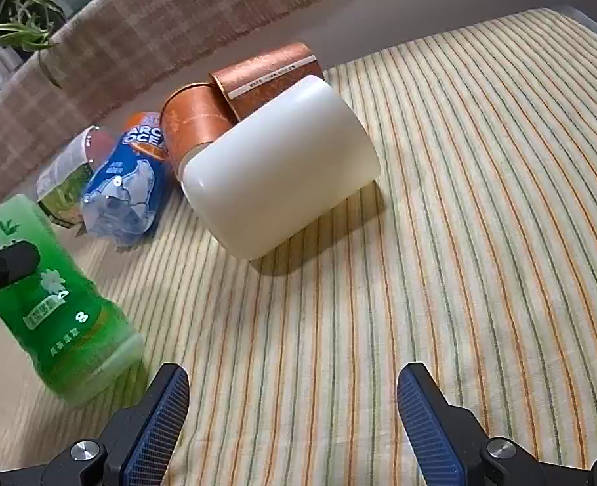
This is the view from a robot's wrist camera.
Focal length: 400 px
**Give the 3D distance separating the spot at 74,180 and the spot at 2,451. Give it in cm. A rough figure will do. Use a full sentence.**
The spot at 74,180 and the spot at 2,451 are 26 cm apart.

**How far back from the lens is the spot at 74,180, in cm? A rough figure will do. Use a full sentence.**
Seen from the camera, the spot at 74,180 lies at a depth of 34 cm.

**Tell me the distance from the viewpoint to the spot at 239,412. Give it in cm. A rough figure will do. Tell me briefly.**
The depth of the spot at 239,412 is 18 cm.

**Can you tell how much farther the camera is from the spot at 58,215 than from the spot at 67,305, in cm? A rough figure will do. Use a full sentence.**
Relative to the spot at 67,305, the spot at 58,215 is further back by 19 cm.

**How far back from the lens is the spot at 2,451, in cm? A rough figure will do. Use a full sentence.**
Seen from the camera, the spot at 2,451 lies at a depth of 23 cm.

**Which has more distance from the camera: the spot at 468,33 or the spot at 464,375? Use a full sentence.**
Seen from the camera, of the spot at 464,375 and the spot at 468,33 the further one is the spot at 468,33.

